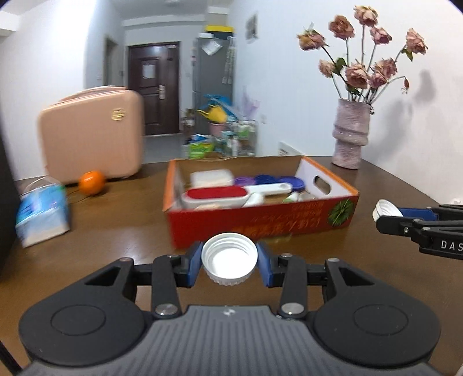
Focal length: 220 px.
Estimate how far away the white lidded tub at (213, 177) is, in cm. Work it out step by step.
Real size ~ 9.2 cm
Edges: (190, 180), (233, 177)
Apparent size = sqrt((233 - 190)**2 + (180 - 177)**2) = 43 px
Distance = focal length * real size / apparent size = 220 * 9.2 / 43 = 47.1 cm
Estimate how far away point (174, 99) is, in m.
4.28
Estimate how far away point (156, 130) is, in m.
4.48
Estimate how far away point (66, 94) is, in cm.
187.5
